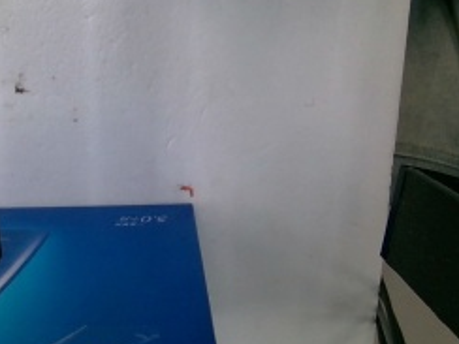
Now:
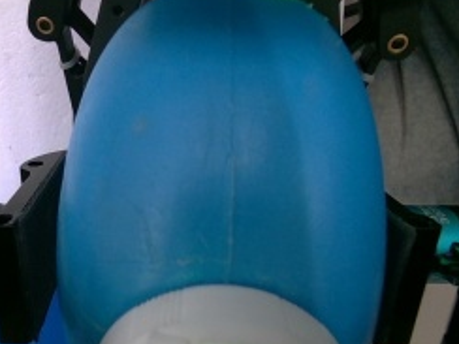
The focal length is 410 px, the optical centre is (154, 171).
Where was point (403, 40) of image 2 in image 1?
moved
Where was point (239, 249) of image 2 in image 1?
out of view
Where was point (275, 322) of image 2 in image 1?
out of view
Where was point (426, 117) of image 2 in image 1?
out of view
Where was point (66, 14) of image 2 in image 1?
moved
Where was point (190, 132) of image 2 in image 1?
out of view
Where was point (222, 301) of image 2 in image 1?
out of view
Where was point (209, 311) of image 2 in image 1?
out of view
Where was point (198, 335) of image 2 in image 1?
out of view
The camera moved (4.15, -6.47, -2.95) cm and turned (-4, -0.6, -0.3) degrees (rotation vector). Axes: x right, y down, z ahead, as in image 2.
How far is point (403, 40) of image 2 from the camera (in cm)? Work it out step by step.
Same point in image 1: it moved, so can't triangulate
Estimated depth ≈ 11.1 cm
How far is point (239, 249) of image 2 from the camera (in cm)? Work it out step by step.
Same point in image 1: out of view, so can't triangulate
Estimated depth ≈ 6.3 cm
